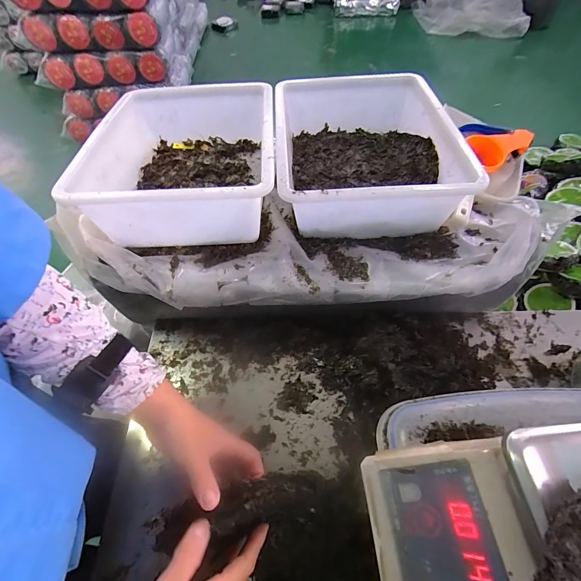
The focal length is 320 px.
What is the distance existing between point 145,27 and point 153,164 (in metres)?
1.690

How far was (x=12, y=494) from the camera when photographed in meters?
0.190

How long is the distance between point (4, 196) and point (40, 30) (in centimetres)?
223.1

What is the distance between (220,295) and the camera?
19.42 inches

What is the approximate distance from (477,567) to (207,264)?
43.5 centimetres

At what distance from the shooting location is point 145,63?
73.30 inches

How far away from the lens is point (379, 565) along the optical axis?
27.8 centimetres

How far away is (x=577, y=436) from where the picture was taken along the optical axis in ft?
0.796

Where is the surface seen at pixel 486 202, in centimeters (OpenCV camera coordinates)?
(34.1, -15.3, 55.9)

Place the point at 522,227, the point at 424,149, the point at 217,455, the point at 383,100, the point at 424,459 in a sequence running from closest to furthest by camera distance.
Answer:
the point at 424,459 < the point at 217,455 < the point at 522,227 < the point at 424,149 < the point at 383,100

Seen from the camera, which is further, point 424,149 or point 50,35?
point 50,35

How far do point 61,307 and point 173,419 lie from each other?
154mm

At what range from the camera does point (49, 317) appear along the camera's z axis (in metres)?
0.293

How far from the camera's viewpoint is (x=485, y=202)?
559 mm

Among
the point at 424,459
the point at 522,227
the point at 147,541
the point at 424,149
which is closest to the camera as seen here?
the point at 424,459

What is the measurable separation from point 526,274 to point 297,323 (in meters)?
0.403

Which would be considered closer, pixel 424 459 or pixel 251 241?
pixel 424 459

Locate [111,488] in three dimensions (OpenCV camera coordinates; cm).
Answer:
(-26.9, 29.8, 48.4)

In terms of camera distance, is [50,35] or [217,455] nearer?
[217,455]

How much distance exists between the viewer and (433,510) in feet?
0.898

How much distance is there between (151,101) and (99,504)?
0.715 meters

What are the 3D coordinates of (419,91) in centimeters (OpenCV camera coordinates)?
(25.3, -38.9, 62.9)

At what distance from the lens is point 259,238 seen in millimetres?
512
